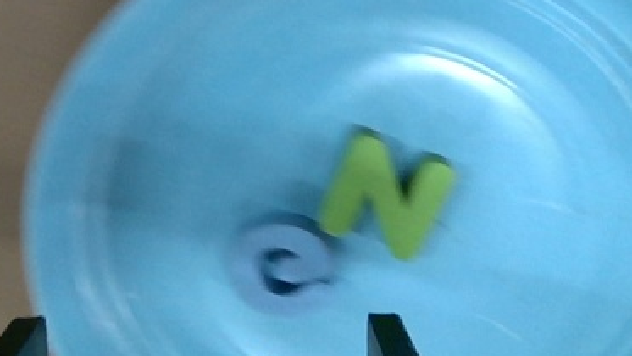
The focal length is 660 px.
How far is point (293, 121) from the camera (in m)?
0.18
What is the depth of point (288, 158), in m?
0.19
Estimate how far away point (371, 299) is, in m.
0.20
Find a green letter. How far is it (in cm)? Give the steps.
Position in the image: (368, 178)
Endpoints: (335, 178), (435, 214)
Size in the image = √((435 - 335)² + (214 - 178)²) = 106 px
Physical size ≈ 3.0 cm
Depth = focal length · physical size / size in the image = 660 · 3.0 / 106 = 18.7 cm
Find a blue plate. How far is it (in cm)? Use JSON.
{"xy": [597, 272], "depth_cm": 18.6}
